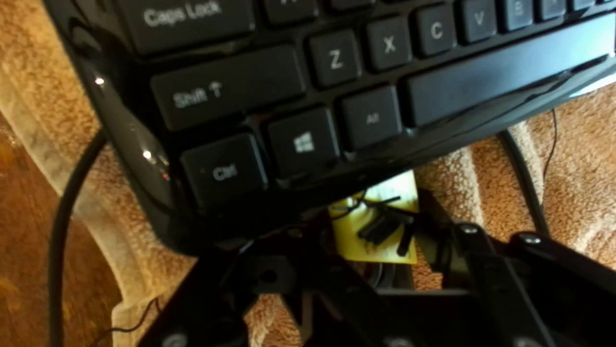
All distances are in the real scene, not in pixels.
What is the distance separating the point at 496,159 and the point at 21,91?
0.673 ft

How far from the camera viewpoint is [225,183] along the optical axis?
0.328ft

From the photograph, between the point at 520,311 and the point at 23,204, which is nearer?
the point at 520,311

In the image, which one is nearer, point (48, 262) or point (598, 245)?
point (48, 262)

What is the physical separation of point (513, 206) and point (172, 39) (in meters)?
0.189

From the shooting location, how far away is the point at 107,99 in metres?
0.092

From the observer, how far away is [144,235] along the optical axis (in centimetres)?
13.4

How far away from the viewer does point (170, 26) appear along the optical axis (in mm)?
87

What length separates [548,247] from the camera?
11.3 cm

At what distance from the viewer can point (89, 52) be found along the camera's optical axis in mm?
89

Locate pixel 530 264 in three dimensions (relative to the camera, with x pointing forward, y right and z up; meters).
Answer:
(0.111, 0.069, -0.028)

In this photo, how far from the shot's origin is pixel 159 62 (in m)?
0.089

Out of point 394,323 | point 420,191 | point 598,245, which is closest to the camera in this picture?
point 394,323

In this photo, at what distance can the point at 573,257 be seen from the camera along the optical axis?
10.9 centimetres

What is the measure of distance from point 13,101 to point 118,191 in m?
0.043

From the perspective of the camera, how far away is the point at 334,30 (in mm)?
103

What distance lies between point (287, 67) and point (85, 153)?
0.082 metres

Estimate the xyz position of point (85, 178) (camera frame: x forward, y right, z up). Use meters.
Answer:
(0.128, -0.081, -0.001)

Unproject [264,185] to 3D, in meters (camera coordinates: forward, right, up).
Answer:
(0.104, -0.014, -0.003)

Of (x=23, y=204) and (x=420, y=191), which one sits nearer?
(x=23, y=204)

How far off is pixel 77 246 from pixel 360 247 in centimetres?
10.8

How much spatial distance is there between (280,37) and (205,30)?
0.020 metres

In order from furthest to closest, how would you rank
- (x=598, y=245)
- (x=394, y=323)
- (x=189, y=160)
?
(x=598, y=245) → (x=189, y=160) → (x=394, y=323)
